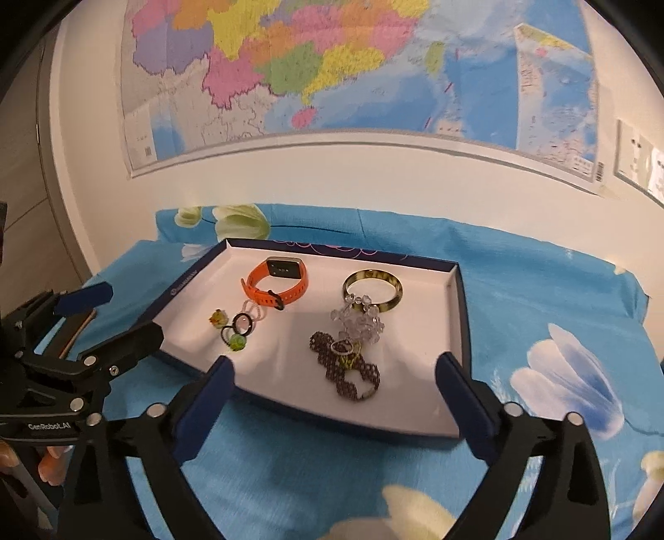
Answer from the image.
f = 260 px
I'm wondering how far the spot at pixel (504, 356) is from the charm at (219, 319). 27.1 centimeters
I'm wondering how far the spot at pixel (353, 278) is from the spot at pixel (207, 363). 17.0 centimeters
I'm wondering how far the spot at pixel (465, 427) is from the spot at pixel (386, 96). 32.5 centimeters
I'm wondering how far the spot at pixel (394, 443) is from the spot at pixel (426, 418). 3.2 centimeters
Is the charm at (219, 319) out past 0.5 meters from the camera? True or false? false
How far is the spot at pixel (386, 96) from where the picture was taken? 23.7 centimeters
